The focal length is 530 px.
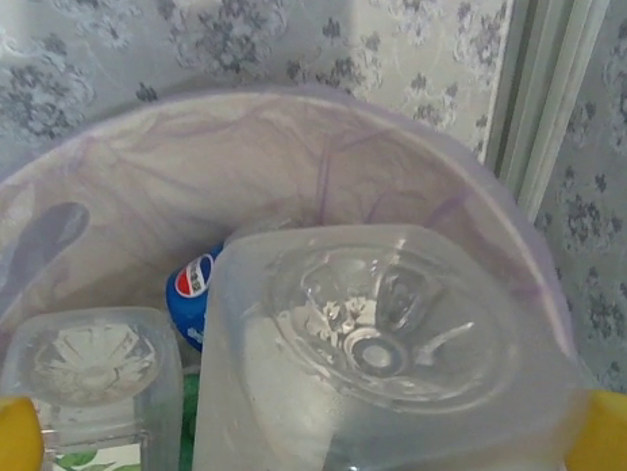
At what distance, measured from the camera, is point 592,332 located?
45.6 cm

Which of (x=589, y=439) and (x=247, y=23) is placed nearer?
(x=589, y=439)

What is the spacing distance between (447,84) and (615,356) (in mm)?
260

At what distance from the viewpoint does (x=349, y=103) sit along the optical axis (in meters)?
0.236

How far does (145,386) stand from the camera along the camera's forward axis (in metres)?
0.185

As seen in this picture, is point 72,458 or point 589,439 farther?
point 72,458

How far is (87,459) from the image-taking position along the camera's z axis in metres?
0.168

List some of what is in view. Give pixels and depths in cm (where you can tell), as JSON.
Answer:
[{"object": "pink liner", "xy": [268, 152], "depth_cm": 27.6}, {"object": "big clear bottle", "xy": [383, 341]}]

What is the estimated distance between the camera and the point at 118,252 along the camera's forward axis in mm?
304

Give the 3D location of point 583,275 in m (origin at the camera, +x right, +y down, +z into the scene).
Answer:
(0.221, 0.033, 0.438)

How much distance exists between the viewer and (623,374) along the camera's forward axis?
1.413ft

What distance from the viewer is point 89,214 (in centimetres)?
27.9

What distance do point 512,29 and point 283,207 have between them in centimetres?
19.9

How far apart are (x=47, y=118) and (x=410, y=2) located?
0.732 feet

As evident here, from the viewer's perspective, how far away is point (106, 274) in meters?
0.306

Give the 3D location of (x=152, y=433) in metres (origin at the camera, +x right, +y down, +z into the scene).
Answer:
(-0.054, 0.066, 0.175)

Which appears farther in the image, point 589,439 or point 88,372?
point 88,372

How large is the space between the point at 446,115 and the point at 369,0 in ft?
0.423
